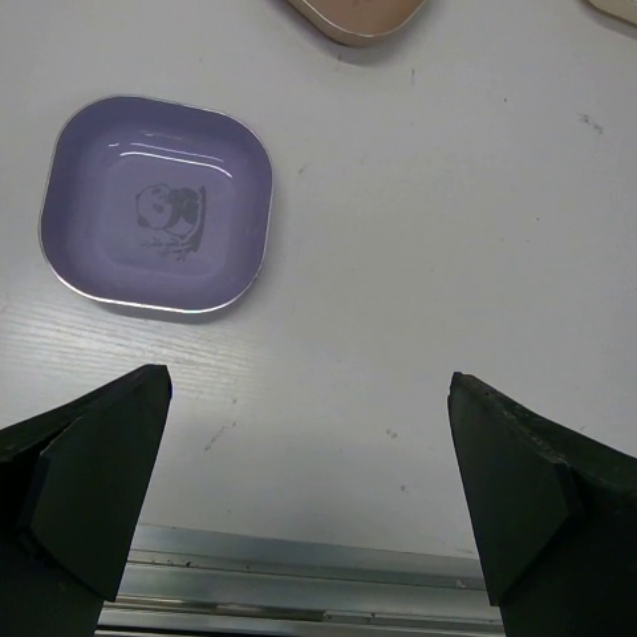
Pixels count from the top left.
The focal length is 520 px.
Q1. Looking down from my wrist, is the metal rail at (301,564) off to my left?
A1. yes

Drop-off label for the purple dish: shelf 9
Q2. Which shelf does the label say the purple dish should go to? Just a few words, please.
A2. Shelf 9

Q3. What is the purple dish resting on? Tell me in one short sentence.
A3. The purple dish is on a white surface.

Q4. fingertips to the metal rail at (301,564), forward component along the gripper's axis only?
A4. 19mm

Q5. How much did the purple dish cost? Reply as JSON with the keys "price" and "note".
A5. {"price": null, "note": "The price can't be told from the photo."}

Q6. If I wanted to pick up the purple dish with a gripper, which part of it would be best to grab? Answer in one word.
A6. Rim

